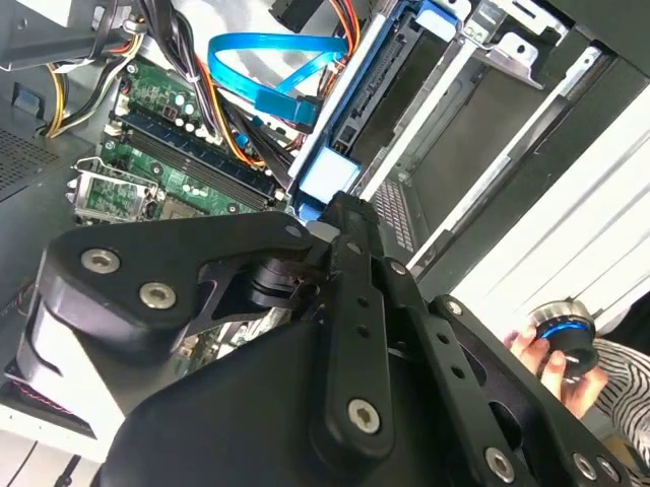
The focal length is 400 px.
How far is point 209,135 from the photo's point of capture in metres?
0.316

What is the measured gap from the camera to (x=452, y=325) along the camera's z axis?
11.3cm

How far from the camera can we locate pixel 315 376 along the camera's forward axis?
2.86 inches

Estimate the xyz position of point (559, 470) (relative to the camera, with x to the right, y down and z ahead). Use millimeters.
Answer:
(47, 45, 79)

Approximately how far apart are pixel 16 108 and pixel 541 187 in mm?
411

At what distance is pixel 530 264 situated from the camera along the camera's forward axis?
407 millimetres

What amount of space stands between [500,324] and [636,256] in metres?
0.147

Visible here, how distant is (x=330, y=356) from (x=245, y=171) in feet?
0.931

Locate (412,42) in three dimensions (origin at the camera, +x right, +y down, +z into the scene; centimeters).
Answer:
(3.9, -8.6, 17.3)

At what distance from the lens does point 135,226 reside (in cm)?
8.3

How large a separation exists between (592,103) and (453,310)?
0.374 ft

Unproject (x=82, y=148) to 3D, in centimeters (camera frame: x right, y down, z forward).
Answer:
(-21.0, -8.1, 34.9)

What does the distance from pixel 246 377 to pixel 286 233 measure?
0.047m

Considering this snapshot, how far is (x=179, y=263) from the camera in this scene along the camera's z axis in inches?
3.17

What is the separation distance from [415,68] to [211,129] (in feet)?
0.565

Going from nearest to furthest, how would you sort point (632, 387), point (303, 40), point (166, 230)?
1. point (166, 230)
2. point (303, 40)
3. point (632, 387)

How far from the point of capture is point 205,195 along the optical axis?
369 mm

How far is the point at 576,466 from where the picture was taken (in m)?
0.078

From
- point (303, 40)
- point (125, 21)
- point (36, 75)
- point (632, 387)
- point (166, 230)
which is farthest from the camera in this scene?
point (632, 387)

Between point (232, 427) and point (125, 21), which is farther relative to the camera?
point (125, 21)

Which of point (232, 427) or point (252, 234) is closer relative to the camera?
point (232, 427)

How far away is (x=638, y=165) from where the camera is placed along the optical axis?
0.348m

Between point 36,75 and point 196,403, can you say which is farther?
point 36,75
